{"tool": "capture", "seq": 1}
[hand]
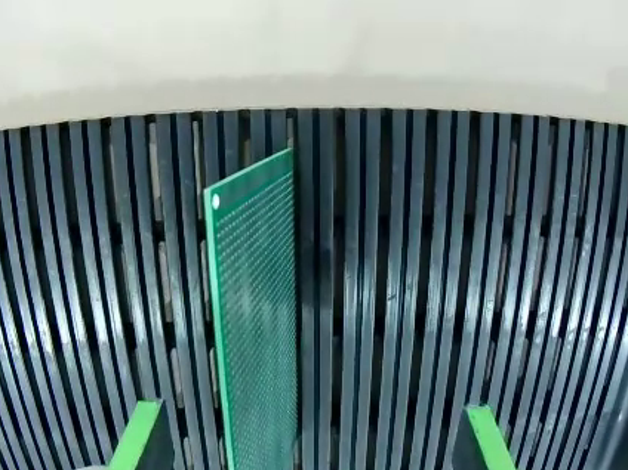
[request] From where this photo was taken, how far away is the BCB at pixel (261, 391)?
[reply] Approx. 15.7 centimetres.
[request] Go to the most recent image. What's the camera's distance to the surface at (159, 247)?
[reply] Approx. 18.8 centimetres.
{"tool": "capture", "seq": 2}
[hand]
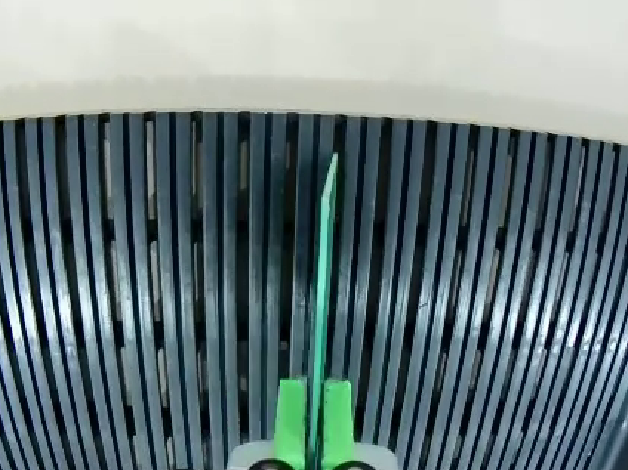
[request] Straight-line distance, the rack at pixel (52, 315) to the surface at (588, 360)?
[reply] Approx. 22.7 centimetres.
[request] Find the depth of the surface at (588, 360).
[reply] Approx. 21.2 centimetres.
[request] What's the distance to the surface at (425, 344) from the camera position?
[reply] Approx. 20.5 centimetres.
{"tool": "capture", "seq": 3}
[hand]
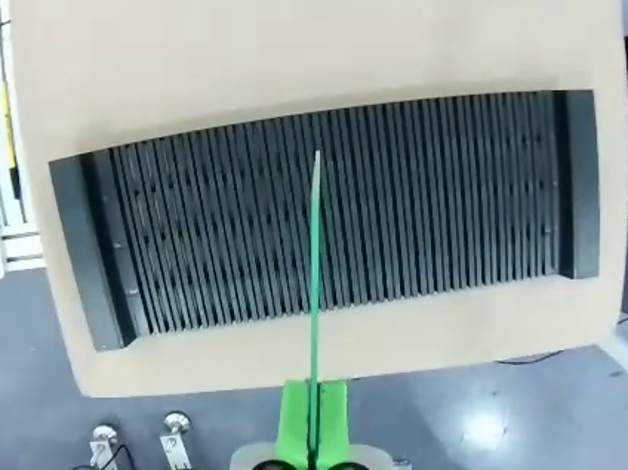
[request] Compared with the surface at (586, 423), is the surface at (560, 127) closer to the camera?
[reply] Yes.
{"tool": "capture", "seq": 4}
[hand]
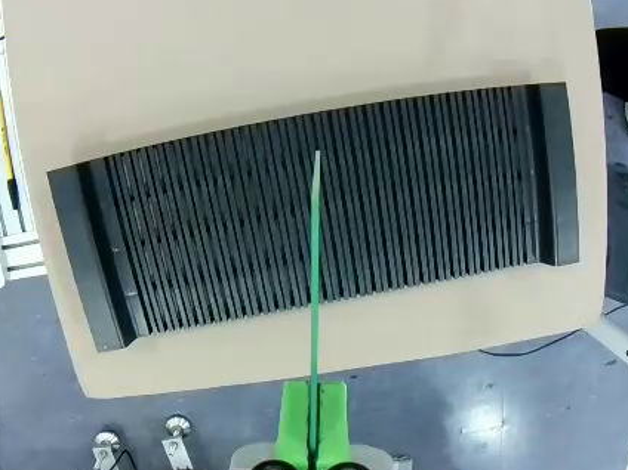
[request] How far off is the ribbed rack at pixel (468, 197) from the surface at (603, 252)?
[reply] Approx. 19.3 centimetres.
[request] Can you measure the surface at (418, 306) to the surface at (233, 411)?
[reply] Approx. 114.1 centimetres.
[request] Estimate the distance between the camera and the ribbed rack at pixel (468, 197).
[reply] Approx. 49.1 centimetres.
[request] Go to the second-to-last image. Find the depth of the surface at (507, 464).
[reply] Approx. 166.1 centimetres.
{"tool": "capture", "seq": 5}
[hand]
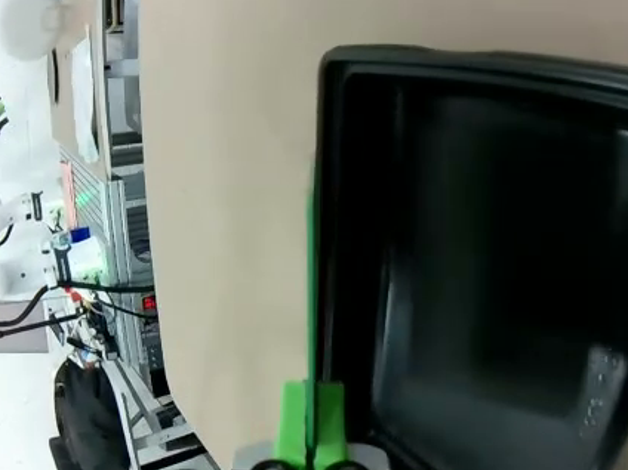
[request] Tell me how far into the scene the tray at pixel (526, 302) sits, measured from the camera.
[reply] Approx. 16.4 centimetres.
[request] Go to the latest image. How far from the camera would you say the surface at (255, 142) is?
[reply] Approx. 30.5 centimetres.
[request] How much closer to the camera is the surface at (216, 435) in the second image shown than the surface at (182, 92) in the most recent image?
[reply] 18.1 centimetres.
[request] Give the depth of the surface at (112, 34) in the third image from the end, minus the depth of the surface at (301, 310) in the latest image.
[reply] 14.0 centimetres.
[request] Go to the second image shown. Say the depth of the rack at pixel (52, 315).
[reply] Approx. 18.4 centimetres.
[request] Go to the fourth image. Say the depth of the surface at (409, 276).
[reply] Approx. 50.5 centimetres.
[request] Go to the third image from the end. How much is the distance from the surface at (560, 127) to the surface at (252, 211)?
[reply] Approx. 29.0 centimetres.
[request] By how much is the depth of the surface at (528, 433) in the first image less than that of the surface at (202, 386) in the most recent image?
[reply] 25.7 centimetres.
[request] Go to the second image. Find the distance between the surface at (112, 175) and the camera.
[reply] Approx. 17.3 centimetres.
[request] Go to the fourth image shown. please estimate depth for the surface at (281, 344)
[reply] Approx. 53.0 centimetres.
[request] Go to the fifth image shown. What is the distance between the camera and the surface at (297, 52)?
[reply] Approx. 25.4 centimetres.
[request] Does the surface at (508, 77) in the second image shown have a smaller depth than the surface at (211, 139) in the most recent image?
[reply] Yes.
